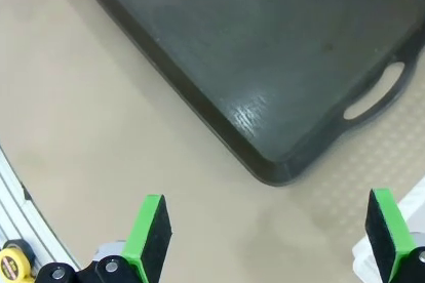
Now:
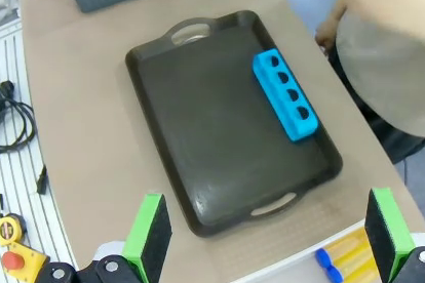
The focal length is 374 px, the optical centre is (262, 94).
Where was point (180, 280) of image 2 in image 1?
[268, 266]
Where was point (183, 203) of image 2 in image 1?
[229, 140]
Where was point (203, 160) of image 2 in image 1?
[236, 58]
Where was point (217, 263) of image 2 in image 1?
[317, 217]
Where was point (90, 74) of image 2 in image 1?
[29, 6]
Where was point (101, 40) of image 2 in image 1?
out of view
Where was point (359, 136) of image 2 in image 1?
out of view
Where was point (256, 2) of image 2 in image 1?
out of view
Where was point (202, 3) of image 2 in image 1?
out of view
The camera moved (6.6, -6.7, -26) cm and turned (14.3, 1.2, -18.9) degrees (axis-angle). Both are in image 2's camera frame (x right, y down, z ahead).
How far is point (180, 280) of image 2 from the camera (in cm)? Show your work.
In image 1: (268, 266)
Lens distortion: too large to triangulate
Depth ≈ 54.8 cm
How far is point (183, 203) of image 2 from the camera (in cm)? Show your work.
In image 1: (229, 140)
Lens distortion: too large to triangulate
Depth ≈ 58.7 cm
